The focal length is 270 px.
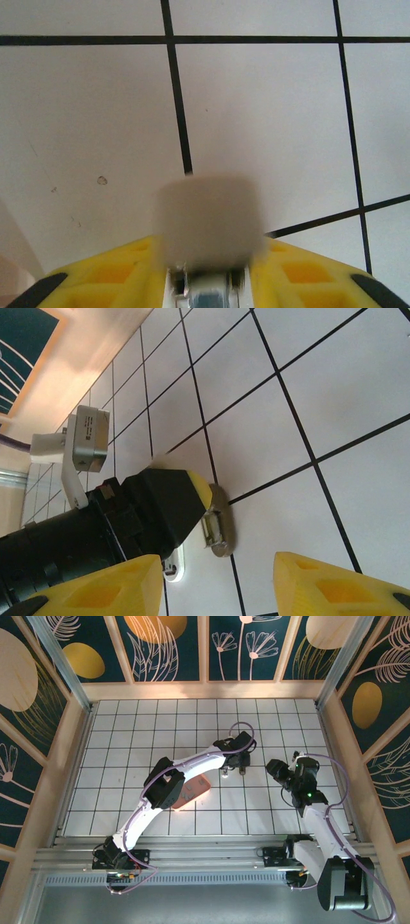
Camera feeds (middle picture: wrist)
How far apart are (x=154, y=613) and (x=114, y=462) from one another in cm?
39.6

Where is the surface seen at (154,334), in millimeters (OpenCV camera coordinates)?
(-84, -214, 461)

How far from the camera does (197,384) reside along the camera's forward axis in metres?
0.345

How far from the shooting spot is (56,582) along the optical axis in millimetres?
157

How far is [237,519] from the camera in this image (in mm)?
251

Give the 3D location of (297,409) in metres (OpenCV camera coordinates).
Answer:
(0.081, -0.046, 0.235)

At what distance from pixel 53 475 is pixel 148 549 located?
0.586 metres

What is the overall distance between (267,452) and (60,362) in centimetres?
51.0

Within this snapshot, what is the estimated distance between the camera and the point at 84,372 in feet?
1.936

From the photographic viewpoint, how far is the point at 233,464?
10.65 inches

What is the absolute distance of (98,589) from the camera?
0.070m

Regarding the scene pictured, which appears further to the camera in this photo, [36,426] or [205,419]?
[36,426]

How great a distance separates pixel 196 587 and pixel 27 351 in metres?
0.543

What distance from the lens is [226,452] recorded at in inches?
11.07

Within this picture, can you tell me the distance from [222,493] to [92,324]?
16.89 inches

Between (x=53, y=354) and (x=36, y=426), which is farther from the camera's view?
(x=36, y=426)

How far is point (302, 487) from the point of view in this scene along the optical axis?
0.703ft

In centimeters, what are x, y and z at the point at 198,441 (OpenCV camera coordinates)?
(-0.7, -2.3, 31.6)

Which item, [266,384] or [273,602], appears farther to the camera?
[266,384]

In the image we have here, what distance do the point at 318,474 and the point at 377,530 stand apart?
0.055 m

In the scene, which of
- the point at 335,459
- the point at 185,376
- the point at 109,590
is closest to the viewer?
the point at 109,590

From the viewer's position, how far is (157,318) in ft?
1.539

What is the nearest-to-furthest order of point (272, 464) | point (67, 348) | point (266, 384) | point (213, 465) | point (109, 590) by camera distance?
1. point (109, 590)
2. point (272, 464)
3. point (266, 384)
4. point (213, 465)
5. point (67, 348)
